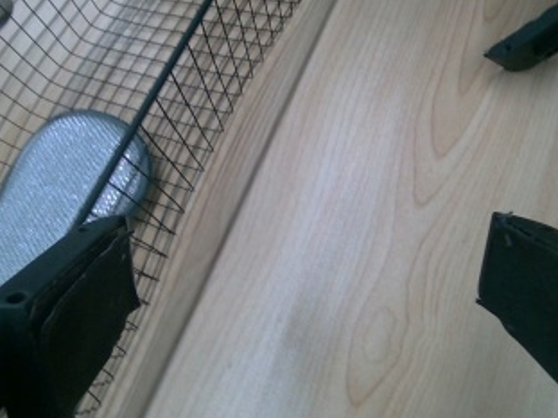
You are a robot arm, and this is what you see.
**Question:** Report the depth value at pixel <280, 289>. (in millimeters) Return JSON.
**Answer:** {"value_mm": 194}

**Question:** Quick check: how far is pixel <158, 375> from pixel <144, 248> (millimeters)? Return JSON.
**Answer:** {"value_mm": 68}

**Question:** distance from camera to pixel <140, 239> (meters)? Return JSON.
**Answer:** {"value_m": 0.219}

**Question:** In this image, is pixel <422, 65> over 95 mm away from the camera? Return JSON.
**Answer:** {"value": true}

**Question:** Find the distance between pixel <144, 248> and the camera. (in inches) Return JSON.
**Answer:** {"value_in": 8.5}

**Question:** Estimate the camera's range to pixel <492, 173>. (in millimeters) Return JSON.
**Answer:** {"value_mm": 193}

